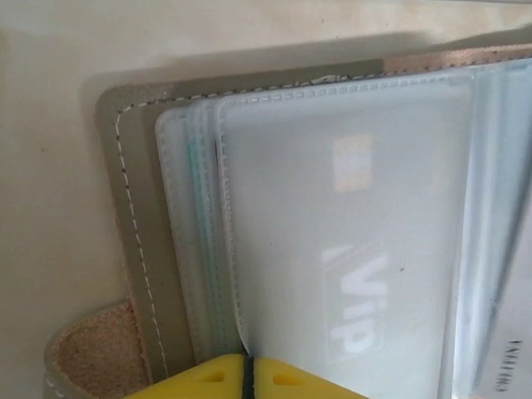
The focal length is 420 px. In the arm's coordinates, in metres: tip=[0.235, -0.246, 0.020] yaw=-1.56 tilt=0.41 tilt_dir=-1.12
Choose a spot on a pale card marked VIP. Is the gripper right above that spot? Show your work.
Pale card marked VIP: at (361, 264)
Where the gripper would land: (237, 359)
Offset right in the image: about 0.027 m
Offset up in the image: about 0.024 m
Image right, in the arm's axes = (cos(yaw), sin(yaw)) = (cos(-1.56), sin(-1.56)) = (0.011, -1.000)
Image up, in the arm's axes = (-sin(yaw), cos(yaw)) = (1.000, 0.011)
Move = offset right * image right + offset up * image up = 0.027 * (0.011, -1.000) + 0.024 * (1.000, 0.011) = (0.024, -0.027) m
New position = tip + move = (0.235, -0.246) + (0.024, -0.027) = (0.259, -0.273) m
Distance to move = sqrt(0.024^2 + (-0.027)^2) = 0.036 m
Lined up (within 0.02 m)? 0.036 >= 0.02, so no
